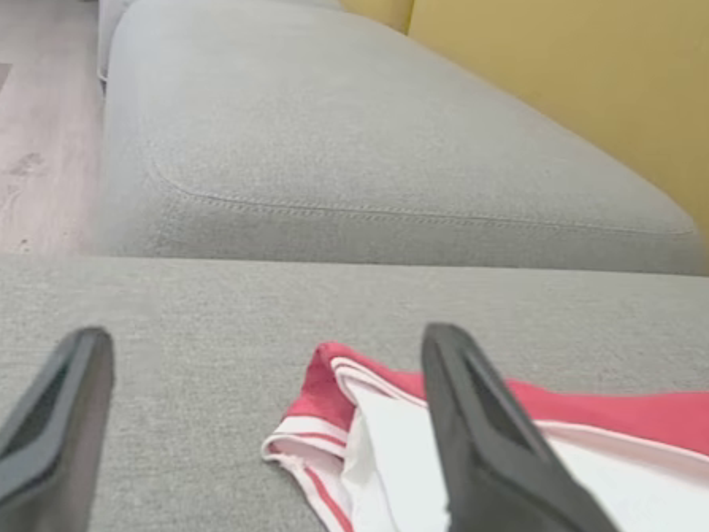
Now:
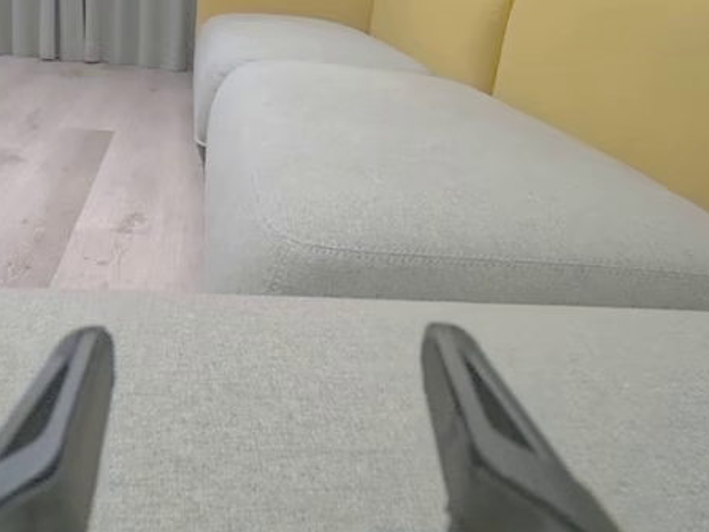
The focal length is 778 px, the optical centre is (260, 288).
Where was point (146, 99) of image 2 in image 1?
[49, 30]
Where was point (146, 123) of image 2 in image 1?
[48, 55]
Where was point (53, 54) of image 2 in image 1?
out of view
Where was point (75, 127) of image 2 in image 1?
out of view
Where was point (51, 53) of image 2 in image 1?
out of view
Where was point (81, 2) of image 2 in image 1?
out of view
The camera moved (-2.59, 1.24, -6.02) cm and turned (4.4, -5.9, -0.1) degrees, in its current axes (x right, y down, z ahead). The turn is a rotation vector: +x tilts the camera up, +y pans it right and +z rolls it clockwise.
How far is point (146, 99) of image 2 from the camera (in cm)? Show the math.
In image 1: (49, 30)
Lens distortion: small
With the camera's turn undone = (49, 30) rotated by (-4.4, 5.9, 0.1) degrees = (137, 99)
Shift in x = 137 - 146 = -9 px, too small to triangulate
Depth by eye ~ 293.1 cm
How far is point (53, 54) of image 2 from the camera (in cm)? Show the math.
In image 1: out of view, so can't triangulate
Depth by eye ~ 357.8 cm
